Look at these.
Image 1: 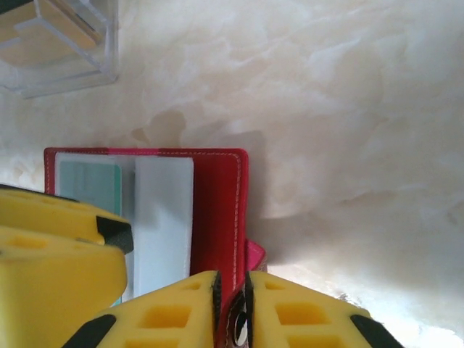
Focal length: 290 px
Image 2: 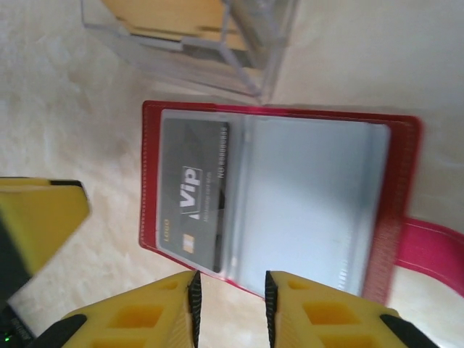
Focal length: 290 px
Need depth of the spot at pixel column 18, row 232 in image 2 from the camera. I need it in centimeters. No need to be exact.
It's roughly 11cm from the lens.
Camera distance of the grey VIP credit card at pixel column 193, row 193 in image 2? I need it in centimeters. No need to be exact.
Maybe 17cm.
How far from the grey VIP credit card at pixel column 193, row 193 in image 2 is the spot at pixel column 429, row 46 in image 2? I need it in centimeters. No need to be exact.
Somewhere around 13cm.
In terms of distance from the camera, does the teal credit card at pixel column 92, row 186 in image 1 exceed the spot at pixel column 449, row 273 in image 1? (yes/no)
yes
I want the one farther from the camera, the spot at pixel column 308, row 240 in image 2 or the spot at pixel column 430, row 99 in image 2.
The spot at pixel column 308, row 240 in image 2 sits farther back.
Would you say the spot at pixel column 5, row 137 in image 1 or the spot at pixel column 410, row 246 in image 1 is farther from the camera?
My answer is the spot at pixel column 5, row 137 in image 1.
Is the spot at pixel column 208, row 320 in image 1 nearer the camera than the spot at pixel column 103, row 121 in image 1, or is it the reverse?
The spot at pixel column 208, row 320 in image 1 is in front.
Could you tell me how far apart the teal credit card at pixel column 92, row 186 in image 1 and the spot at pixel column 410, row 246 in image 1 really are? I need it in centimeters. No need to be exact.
Just about 17cm.
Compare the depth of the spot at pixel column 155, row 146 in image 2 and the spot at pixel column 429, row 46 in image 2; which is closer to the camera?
The spot at pixel column 429, row 46 in image 2.
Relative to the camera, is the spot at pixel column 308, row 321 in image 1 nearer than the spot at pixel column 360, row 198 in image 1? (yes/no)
yes
